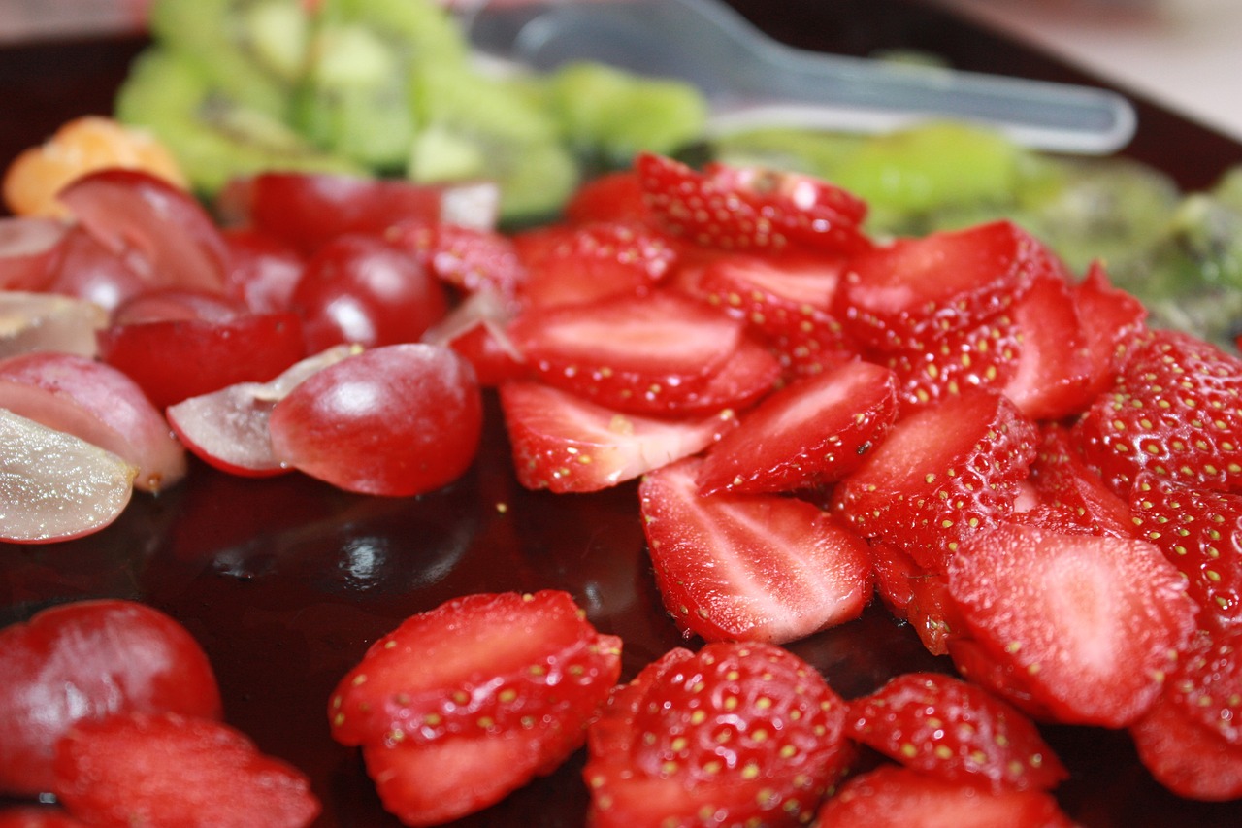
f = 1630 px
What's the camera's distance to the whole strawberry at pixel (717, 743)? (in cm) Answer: 16.5 centimeters
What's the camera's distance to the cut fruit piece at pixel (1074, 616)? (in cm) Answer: 17.5 centimeters
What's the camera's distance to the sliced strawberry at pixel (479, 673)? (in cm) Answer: 17.1 centimeters
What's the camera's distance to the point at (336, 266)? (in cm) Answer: 24.1 centimeters
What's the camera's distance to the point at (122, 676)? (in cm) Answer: 17.1 centimeters
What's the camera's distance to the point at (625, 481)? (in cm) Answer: 21.9 centimeters
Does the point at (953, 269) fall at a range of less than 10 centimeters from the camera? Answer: no
